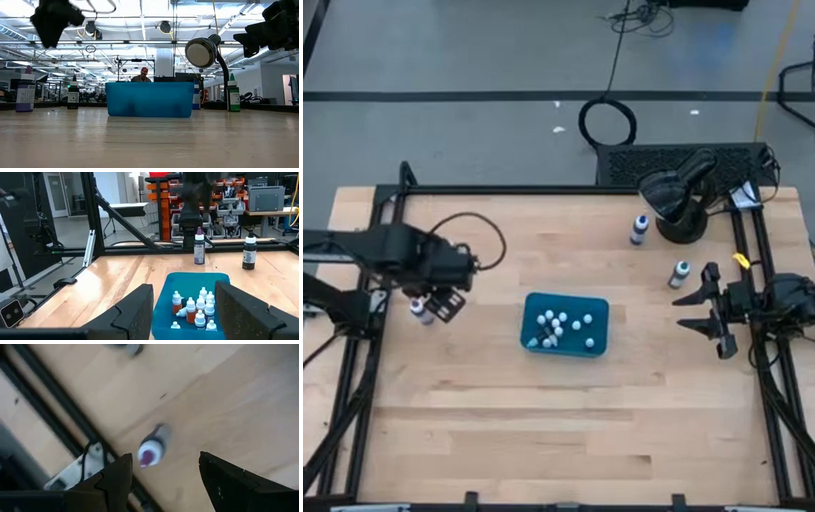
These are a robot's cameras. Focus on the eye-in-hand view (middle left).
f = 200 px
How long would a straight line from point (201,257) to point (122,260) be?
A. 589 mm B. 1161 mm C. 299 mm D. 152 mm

C

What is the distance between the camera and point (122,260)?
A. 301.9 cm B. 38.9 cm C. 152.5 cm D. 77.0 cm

D

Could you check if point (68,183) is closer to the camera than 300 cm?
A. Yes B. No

B

